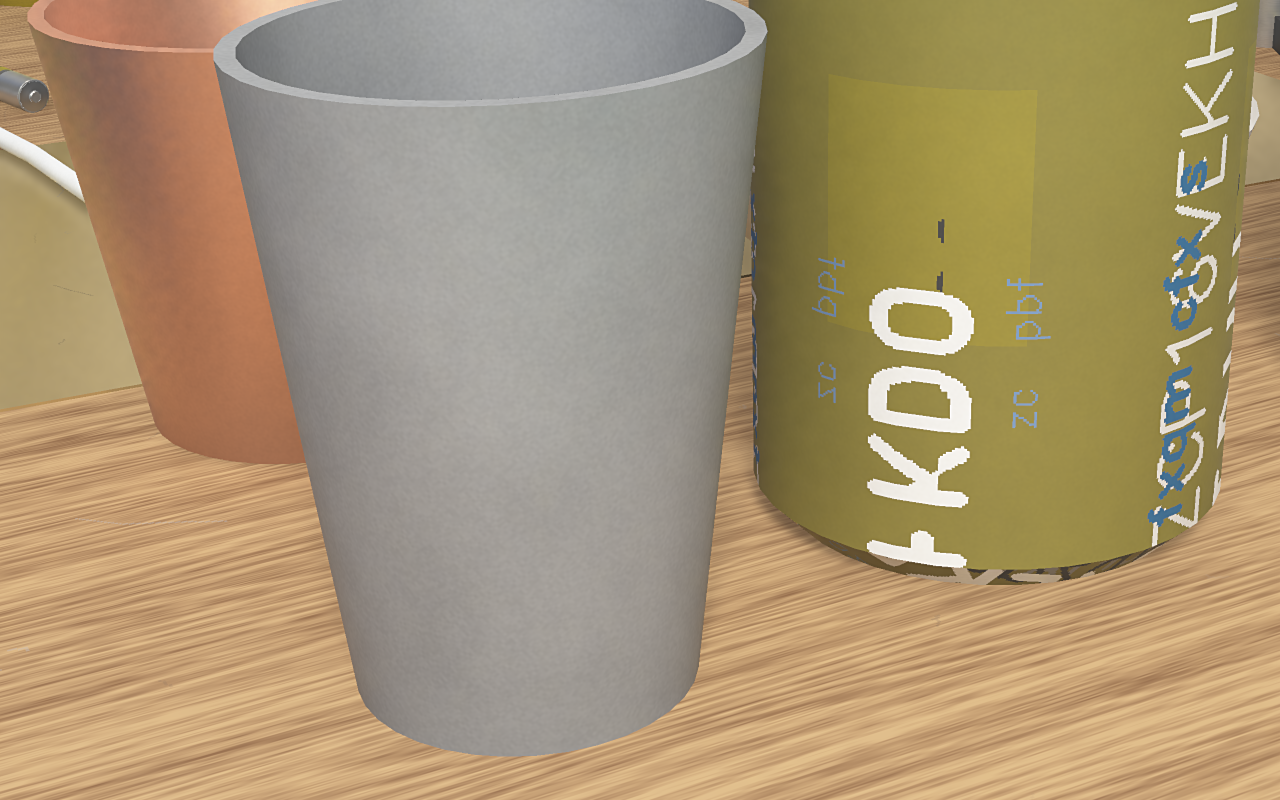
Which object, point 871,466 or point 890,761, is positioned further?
point 871,466

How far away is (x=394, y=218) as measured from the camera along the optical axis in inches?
10.83

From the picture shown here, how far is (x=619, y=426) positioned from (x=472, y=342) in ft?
0.08

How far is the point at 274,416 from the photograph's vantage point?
0.41m

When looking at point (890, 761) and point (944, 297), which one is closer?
point (890, 761)

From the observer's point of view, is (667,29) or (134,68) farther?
(134,68)

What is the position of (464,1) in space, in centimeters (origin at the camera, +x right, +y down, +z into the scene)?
(-2.7, -6.2, 33.4)

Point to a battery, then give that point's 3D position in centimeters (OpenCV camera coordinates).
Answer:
[22,91], at (-19.0, -9.5, 66.2)

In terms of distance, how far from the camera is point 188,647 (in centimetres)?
34.9

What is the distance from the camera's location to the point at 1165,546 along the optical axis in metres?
0.37

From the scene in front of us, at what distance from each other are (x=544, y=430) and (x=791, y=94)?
0.08m

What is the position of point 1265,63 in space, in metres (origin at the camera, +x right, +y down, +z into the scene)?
(0.197, -0.106, 0.677)

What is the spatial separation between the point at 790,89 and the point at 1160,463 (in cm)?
8.7

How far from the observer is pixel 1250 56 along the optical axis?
0.34 m

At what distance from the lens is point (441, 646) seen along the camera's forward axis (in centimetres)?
30.8

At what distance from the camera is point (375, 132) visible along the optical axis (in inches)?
10.62

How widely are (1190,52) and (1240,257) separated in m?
0.19

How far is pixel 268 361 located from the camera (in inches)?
15.81
